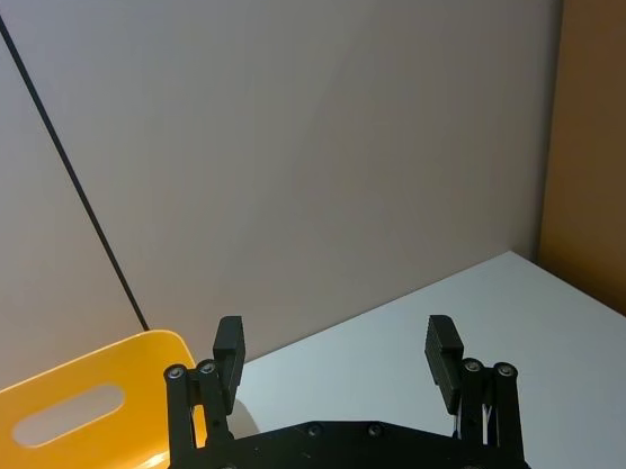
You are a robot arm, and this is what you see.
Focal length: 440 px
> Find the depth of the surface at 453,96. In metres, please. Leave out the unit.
0.423
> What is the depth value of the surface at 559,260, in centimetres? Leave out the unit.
52.7
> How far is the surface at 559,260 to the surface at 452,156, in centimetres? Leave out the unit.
20.2
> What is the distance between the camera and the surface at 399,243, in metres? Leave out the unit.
0.477
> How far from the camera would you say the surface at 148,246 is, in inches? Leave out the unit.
14.6
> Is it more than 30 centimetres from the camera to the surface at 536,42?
yes
